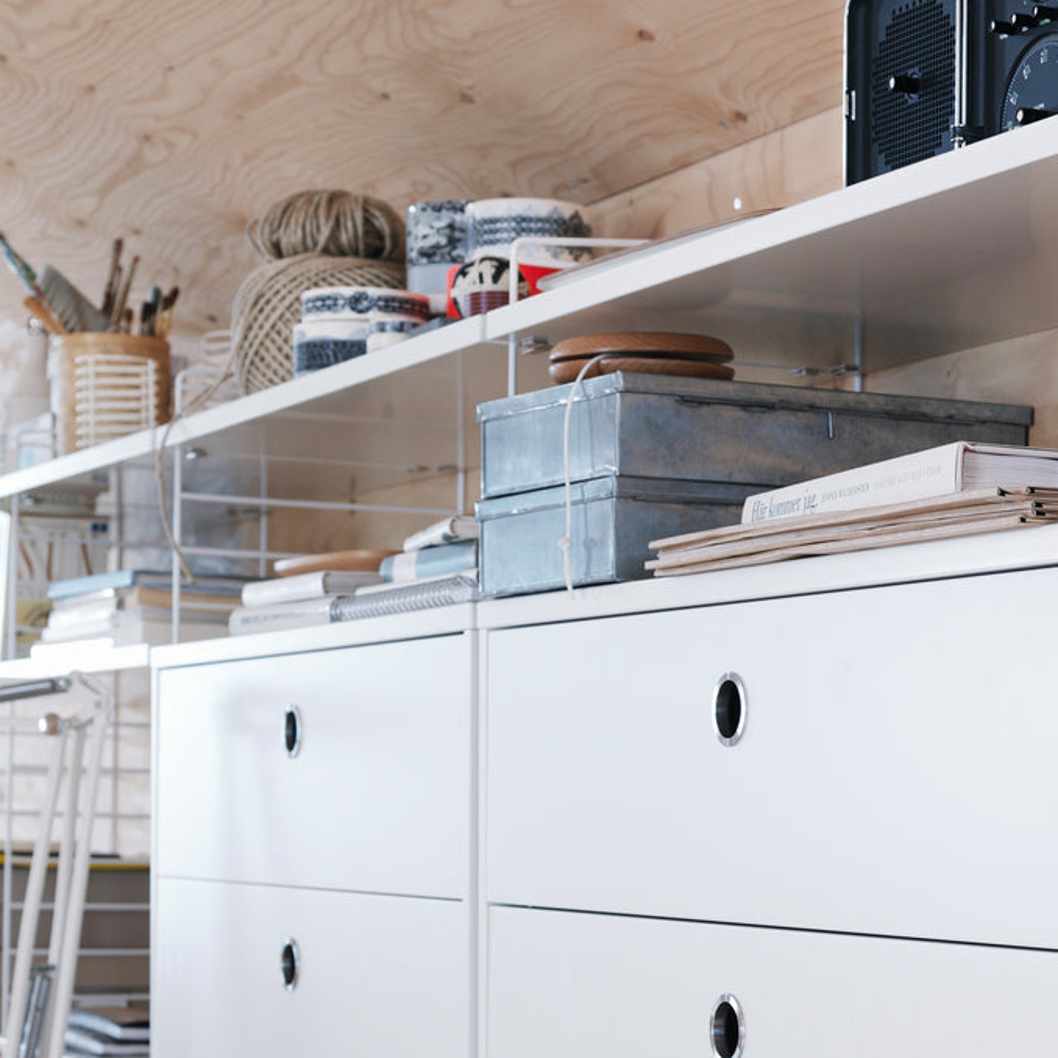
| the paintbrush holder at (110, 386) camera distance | 291.1 cm |
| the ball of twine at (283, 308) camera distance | 267.6 cm |
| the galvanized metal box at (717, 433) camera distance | 209.0 cm |
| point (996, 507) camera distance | 180.0 cm |
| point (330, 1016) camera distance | 240.2 cm |
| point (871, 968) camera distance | 188.3 cm |
